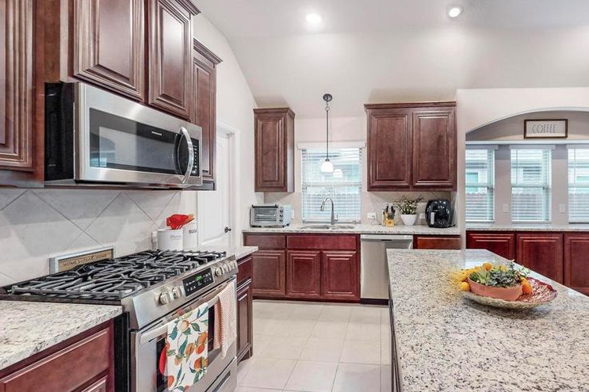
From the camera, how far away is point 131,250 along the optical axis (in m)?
2.30

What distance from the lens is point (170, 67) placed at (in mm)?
2057

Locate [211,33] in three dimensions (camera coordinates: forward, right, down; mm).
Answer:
(3537, -834, -1638)

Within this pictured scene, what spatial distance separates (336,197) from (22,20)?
400 cm

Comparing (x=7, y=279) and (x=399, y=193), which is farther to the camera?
(x=399, y=193)

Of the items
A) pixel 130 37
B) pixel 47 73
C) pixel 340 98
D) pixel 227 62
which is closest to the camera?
pixel 47 73

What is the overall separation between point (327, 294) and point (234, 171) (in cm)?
182

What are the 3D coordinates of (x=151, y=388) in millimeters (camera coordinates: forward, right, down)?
(1503, -599, 812)

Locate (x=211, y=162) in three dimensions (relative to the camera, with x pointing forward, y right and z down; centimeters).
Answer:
(261, -61, -25)

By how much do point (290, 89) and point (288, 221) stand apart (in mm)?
1708

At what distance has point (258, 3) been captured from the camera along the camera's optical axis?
3.26 meters

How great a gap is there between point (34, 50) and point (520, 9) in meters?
3.81

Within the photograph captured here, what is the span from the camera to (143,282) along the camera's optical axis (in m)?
1.57

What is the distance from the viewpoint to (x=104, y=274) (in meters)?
1.72

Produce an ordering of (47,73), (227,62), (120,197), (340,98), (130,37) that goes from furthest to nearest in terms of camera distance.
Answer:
(340,98) → (227,62) → (120,197) → (130,37) → (47,73)

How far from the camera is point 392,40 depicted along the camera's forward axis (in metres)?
3.75

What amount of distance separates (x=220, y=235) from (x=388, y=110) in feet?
8.29

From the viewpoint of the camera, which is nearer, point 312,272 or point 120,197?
point 120,197

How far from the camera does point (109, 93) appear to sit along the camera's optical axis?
1.55 metres

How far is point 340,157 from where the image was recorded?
4.90 m

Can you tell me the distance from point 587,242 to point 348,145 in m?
3.17

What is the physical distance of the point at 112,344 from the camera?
4.55 ft

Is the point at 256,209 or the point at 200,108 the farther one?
the point at 256,209
